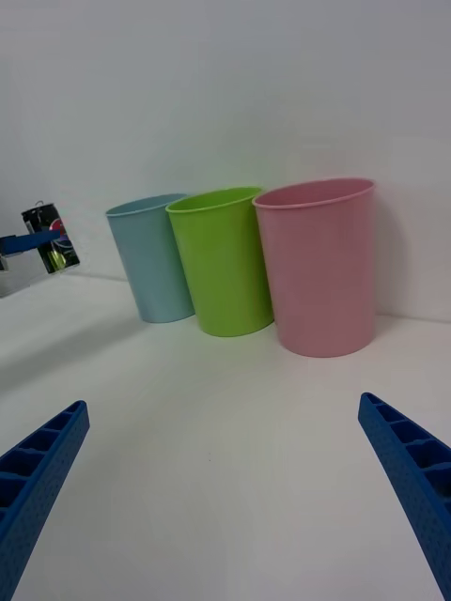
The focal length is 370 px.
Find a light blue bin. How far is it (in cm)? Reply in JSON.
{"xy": [156, 259], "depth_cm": 65.1}
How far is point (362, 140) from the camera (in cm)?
46.9
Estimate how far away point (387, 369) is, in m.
0.467
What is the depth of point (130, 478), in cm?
39.4
